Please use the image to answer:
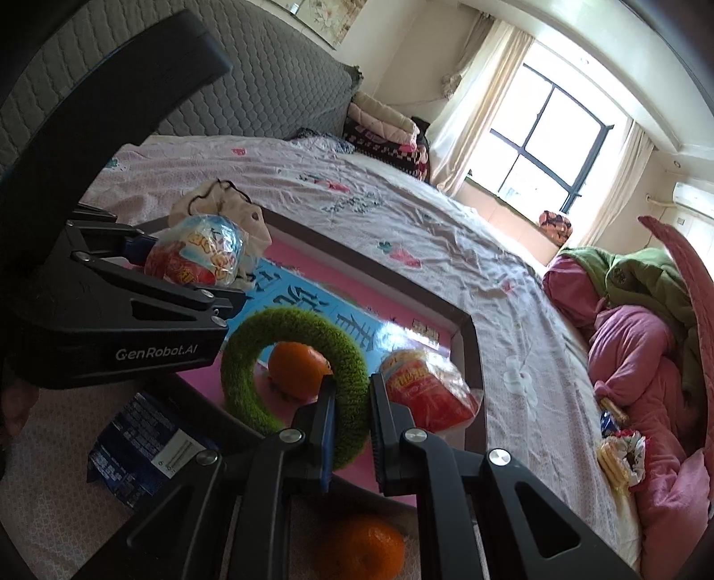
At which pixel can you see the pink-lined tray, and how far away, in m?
(371, 268), 0.292 m

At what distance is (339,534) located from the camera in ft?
0.28

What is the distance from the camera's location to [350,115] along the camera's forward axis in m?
1.52

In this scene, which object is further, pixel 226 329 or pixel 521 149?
pixel 521 149

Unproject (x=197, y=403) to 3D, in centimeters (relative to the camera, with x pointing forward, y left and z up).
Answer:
(9.8, 6.6, -3.9)

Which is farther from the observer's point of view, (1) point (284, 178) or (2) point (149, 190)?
(1) point (284, 178)

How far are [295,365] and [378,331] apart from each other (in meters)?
0.11

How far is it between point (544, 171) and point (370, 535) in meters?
3.81

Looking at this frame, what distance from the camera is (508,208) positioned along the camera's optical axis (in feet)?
7.63

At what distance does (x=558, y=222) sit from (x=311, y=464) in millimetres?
3128

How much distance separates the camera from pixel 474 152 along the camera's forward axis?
2.11m

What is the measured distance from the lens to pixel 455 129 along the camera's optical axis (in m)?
2.00

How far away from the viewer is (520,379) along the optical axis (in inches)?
10.96

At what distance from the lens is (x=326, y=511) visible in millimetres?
108

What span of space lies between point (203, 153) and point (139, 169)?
18.4 centimetres

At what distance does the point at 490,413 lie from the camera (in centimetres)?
21.3

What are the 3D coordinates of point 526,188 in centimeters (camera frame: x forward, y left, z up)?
(266.2, -214.2, 153.2)

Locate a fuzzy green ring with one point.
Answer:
[292, 375]

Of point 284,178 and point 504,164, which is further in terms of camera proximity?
point 504,164
